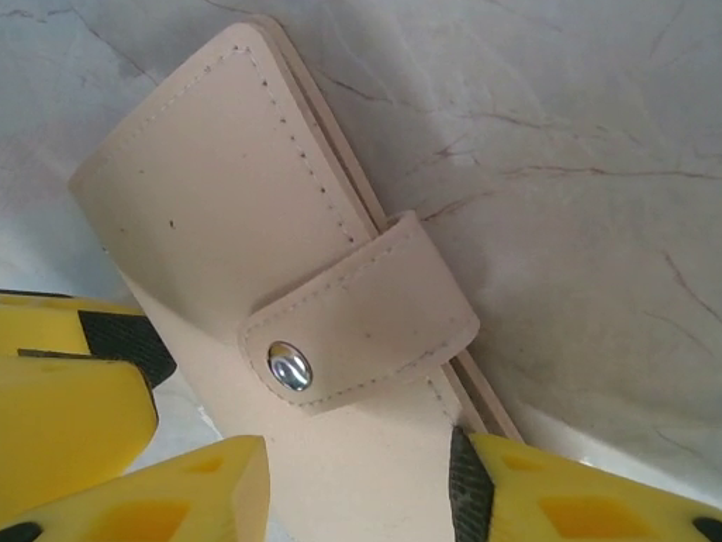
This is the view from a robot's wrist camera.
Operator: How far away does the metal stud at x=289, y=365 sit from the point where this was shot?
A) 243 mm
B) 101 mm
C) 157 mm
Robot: B
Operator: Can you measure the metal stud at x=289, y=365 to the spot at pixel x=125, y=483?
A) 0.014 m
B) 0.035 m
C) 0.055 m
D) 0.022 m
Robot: B
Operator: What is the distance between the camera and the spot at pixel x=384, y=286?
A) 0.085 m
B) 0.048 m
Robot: A
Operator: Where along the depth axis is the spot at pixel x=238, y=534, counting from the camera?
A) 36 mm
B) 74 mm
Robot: B
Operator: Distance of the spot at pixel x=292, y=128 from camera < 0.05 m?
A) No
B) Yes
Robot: A
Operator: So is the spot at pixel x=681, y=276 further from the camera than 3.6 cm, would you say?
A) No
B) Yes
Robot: B
